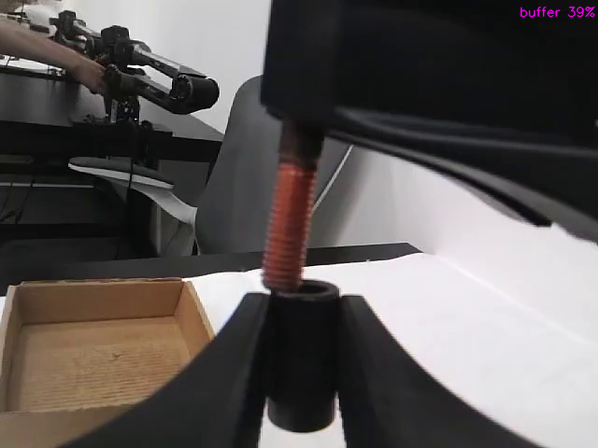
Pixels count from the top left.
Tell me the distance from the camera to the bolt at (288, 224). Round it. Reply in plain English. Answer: The bolt at (288, 224) sits about 0.10 metres away.
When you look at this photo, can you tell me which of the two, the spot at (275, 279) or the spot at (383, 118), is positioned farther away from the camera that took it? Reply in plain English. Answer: My answer is the spot at (275, 279).
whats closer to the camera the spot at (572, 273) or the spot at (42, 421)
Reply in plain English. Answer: The spot at (42, 421) is closer.
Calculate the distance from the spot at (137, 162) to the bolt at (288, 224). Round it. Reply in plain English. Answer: My estimate is 1.25 metres.
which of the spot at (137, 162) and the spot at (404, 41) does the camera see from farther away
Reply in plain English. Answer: It's the spot at (137, 162).
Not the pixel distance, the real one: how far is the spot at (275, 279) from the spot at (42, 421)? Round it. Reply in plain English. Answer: They're about 0.27 metres apart.
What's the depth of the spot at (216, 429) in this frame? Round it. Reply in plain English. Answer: The spot at (216, 429) sits about 0.06 metres away.
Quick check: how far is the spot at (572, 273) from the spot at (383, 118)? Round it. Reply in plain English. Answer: My estimate is 0.68 metres.
